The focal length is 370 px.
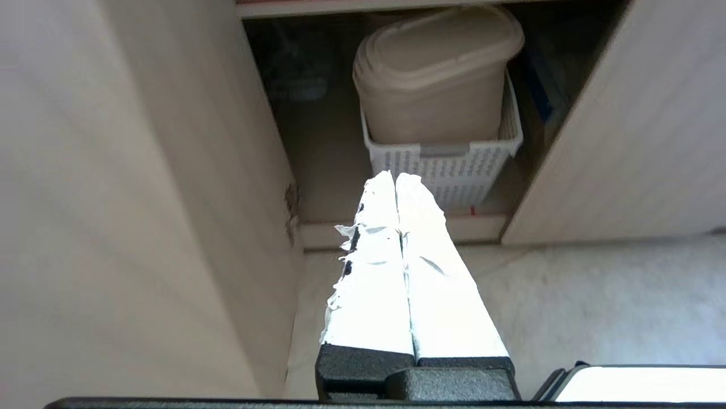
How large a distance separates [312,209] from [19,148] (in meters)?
0.582

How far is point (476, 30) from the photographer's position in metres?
0.526

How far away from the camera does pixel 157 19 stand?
0.959 ft

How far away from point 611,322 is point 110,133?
836 mm

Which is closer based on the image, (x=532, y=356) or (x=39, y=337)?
(x=39, y=337)

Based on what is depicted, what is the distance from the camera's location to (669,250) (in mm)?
780

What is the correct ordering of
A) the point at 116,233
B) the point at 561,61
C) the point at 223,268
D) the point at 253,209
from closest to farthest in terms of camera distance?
the point at 116,233 < the point at 223,268 < the point at 253,209 < the point at 561,61

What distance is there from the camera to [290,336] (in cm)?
65.7

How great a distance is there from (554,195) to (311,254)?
19.37 inches

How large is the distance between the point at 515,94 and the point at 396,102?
0.325 meters

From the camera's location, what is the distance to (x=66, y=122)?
0.217 metres

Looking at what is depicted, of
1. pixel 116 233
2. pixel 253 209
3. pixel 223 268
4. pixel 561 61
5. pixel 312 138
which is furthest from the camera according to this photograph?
pixel 312 138

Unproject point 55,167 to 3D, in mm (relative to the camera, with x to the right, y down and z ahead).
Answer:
(-178, -24, 212)

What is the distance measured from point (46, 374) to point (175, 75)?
0.236 m

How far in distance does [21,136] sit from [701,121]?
668mm

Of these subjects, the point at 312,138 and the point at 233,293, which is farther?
the point at 312,138

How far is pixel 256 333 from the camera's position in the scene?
49.7 cm

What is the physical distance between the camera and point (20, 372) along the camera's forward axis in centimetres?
19.8

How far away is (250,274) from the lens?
48.2 cm

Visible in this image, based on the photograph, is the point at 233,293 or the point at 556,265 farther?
the point at 556,265

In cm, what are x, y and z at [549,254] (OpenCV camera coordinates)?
(39.8, 9.5, 78.8)

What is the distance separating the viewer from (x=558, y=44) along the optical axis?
2.253ft

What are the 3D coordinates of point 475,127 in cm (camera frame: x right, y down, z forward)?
(18.6, -13.7, 61.9)
